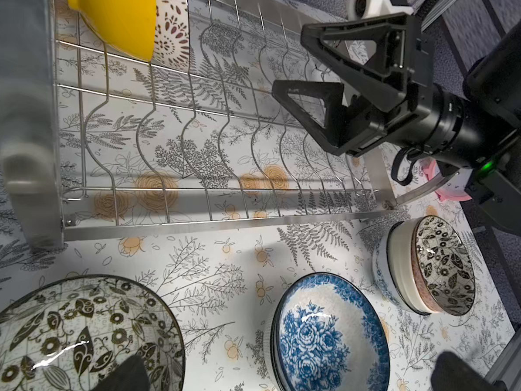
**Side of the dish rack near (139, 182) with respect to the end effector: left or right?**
left

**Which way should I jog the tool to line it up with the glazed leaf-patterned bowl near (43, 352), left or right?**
left

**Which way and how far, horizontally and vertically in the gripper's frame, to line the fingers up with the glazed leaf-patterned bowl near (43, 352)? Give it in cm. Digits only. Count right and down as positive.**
[-16.5, 8.8]

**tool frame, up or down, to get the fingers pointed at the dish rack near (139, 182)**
down

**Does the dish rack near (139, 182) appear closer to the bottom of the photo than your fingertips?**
no

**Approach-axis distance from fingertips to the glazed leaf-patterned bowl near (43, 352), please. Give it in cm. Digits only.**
7.1

